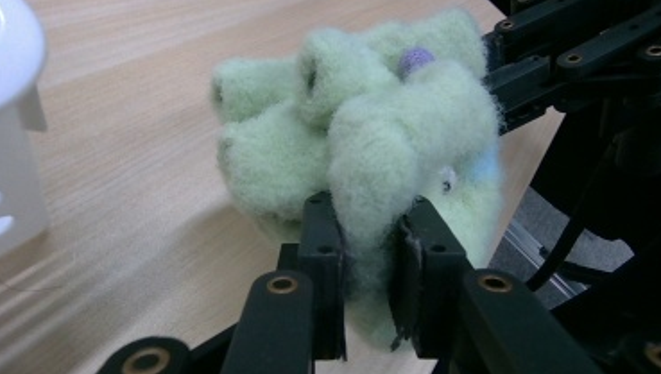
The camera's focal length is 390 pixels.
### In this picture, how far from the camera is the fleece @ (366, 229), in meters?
0.079

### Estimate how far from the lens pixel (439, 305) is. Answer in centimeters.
6.7

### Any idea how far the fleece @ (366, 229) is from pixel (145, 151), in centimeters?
11.6

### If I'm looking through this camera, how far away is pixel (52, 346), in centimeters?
11.5

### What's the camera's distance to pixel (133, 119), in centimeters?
16.3

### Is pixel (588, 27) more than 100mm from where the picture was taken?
Yep.

